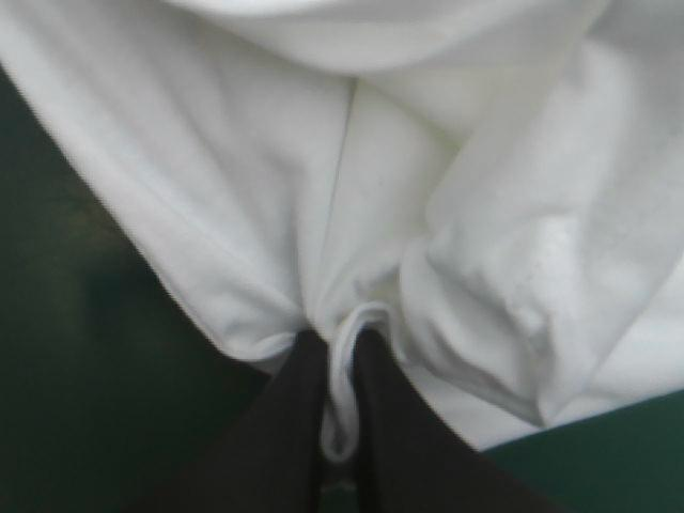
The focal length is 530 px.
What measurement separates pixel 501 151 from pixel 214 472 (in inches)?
2.93

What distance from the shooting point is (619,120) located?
98 millimetres

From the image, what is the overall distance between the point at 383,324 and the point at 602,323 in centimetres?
4.2

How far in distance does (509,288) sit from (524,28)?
0.158 feet

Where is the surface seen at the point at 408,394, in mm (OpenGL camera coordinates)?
(12, -27, -88)

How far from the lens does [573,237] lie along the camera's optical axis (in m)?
0.101

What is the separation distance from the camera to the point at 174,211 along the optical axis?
0.103 meters

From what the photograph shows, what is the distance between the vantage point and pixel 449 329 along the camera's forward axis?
105 mm

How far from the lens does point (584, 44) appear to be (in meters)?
0.097

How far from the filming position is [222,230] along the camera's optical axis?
0.108m

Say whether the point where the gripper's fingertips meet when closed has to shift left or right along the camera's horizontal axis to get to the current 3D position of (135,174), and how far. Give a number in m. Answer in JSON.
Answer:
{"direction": "left", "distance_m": 0.040}

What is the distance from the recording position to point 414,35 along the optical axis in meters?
0.098

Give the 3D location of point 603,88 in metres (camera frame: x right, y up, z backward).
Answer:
(0.049, 0.026, -0.098)

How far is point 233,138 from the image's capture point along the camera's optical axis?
10.4 cm

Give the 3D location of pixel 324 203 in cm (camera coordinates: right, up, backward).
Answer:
(-0.3, 0.6, -10.9)

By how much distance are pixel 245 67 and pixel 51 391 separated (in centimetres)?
8.4

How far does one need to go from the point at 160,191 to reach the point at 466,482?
7.3cm

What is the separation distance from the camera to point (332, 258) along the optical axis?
0.362 feet

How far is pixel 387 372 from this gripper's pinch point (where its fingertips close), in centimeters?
2.6

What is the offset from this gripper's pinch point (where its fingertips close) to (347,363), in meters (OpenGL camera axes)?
(0.000, 0.005, 0.015)

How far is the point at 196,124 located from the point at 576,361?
8.5 centimetres
